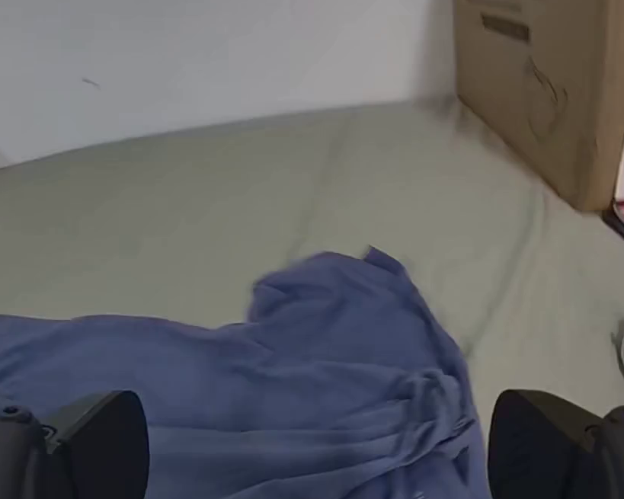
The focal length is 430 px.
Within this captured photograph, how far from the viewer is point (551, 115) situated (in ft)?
1.84

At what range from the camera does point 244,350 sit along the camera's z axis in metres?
0.39

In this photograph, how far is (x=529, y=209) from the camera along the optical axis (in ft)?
1.75

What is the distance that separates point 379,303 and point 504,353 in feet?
0.43

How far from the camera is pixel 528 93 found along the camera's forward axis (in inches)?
24.39

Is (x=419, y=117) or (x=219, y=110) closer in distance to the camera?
(x=419, y=117)

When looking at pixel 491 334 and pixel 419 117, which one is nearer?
pixel 491 334

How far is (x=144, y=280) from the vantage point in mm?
505

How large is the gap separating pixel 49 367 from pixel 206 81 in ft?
2.60

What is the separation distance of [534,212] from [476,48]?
0.47m

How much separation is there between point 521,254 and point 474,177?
20.1 cm

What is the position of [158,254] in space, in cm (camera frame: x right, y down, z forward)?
(-20.4, 0.9, 55.3)

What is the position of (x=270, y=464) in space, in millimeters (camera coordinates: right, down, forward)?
(-29, 148, 276)

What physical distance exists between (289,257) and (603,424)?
45.2 centimetres

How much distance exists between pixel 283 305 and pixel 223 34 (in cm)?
75.8

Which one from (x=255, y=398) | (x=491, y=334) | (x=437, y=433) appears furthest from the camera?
(x=491, y=334)

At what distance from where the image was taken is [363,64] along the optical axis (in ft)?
3.18

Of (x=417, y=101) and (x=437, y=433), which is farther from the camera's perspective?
(x=417, y=101)

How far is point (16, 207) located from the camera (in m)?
0.77

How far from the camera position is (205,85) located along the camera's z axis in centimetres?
98.4

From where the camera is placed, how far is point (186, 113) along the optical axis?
102.0 cm

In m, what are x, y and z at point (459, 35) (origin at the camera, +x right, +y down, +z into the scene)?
(0.346, -0.495, 0.890)

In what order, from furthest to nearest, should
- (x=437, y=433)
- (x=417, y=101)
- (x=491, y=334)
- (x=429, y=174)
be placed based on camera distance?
(x=417, y=101) > (x=429, y=174) > (x=491, y=334) > (x=437, y=433)
